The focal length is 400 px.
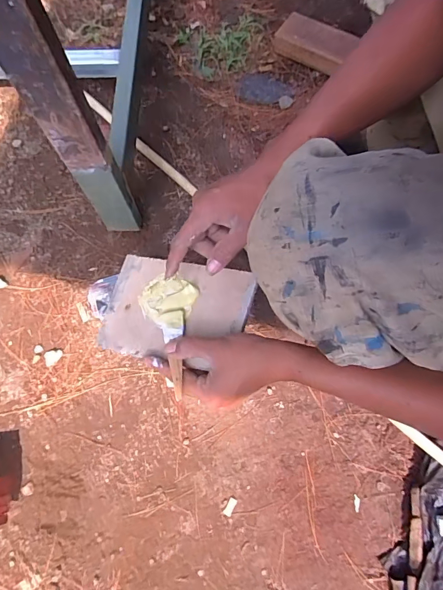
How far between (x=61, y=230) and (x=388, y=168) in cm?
61.1

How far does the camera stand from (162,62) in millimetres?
826

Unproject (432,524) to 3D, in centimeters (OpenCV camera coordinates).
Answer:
(29.2, 31.8, 56.0)

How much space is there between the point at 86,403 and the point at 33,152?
49.4 centimetres

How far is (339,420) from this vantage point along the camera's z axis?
649 millimetres

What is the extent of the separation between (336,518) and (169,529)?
248 mm

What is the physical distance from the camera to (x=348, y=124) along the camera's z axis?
0.427 meters

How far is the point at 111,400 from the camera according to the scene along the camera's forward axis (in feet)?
2.148

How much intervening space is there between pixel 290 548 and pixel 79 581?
0.307m

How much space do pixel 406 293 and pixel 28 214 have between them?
0.689 m

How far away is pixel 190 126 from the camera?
0.791 m

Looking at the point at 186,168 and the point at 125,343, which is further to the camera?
the point at 186,168

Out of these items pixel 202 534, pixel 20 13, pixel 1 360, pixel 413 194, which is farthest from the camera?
pixel 1 360

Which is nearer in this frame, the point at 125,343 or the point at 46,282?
the point at 125,343

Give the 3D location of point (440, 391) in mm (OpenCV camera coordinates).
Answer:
(217, 96, 401)

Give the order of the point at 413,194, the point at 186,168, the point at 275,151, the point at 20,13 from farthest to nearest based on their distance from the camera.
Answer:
the point at 186,168 → the point at 275,151 → the point at 20,13 → the point at 413,194

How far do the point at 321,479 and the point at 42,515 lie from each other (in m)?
0.424

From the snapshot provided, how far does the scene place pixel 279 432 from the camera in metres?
0.645

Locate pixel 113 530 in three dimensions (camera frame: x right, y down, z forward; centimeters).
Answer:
(-16.1, 34.9, 60.1)

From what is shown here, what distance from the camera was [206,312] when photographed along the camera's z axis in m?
0.493

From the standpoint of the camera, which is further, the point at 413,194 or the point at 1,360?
the point at 1,360

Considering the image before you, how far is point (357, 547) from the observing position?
0.592 meters

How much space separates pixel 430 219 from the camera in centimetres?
28.8
